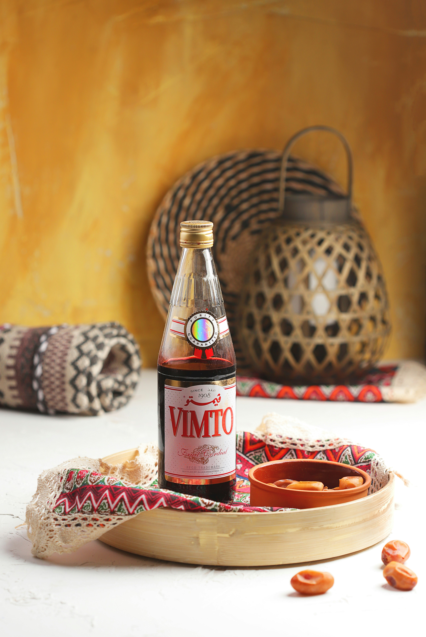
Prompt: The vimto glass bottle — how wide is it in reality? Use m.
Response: 0.08m

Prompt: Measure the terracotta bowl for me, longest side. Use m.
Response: 0.12m

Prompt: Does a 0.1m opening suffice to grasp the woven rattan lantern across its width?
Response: No

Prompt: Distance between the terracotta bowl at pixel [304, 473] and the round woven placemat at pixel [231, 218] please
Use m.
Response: 0.86m

